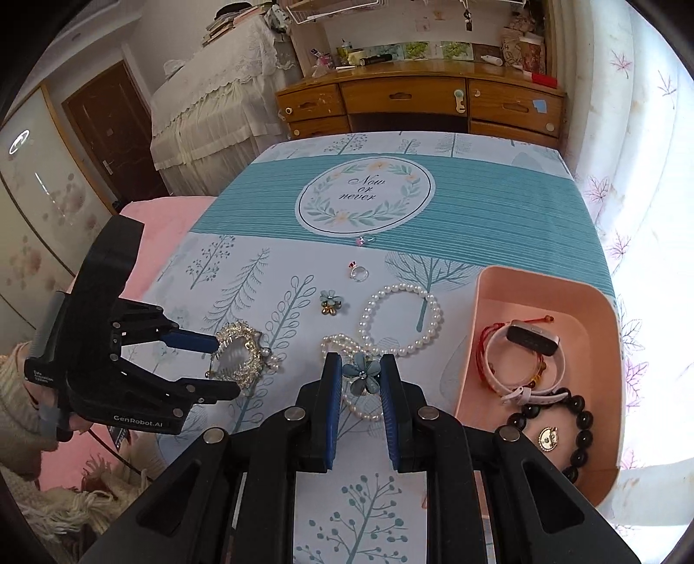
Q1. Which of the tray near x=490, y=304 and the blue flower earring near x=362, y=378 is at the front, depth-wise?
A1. The blue flower earring.

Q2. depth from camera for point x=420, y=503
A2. 6 inches.

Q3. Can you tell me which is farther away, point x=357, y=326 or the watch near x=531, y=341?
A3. Point x=357, y=326.

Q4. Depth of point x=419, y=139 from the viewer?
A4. 17 inches.

